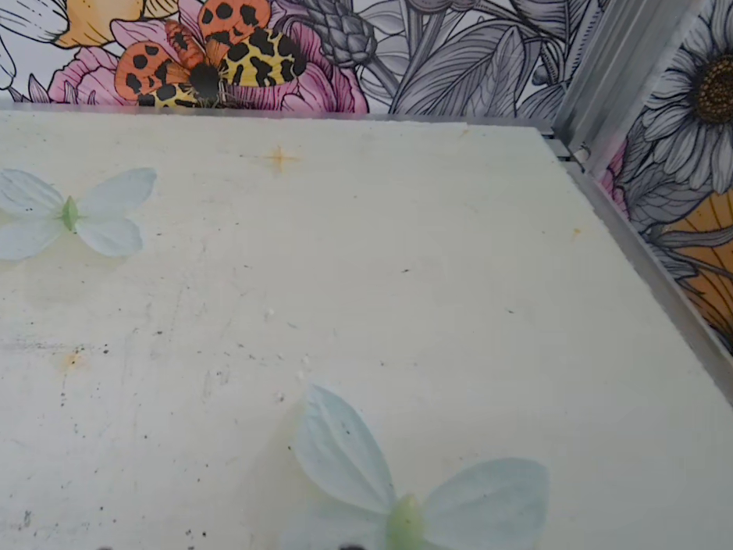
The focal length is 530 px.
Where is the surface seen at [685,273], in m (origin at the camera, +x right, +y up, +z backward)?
(0.208, 0.002, -0.426)

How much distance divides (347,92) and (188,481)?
1.092 ft

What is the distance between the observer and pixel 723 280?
15.78 inches

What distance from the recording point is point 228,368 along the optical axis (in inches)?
9.62

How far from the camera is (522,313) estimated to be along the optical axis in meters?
0.317

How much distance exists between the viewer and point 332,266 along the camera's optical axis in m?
0.307

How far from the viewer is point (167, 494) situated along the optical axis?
7.82 inches

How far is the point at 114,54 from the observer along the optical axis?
37.7 cm

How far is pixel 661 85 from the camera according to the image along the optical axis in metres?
0.443

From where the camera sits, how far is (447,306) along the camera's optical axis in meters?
0.306

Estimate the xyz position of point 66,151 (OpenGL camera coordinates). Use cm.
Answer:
(-20.8, 8.1, -32.8)

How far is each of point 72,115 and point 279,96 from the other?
0.170 meters

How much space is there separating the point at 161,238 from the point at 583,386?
0.231 metres

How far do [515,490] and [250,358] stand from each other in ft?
0.405

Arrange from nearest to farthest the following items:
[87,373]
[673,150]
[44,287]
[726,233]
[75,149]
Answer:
1. [87,373]
2. [44,287]
3. [75,149]
4. [726,233]
5. [673,150]

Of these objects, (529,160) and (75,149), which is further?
(529,160)

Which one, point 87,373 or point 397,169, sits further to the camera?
point 397,169

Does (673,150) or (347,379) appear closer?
(347,379)

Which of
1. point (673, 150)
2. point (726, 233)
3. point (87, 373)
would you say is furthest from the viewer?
point (673, 150)

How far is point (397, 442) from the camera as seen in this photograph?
0.242m

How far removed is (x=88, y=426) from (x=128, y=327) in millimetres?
53

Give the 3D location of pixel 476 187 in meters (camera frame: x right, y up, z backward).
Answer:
(0.069, 0.056, -0.385)

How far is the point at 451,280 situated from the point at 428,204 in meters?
0.062
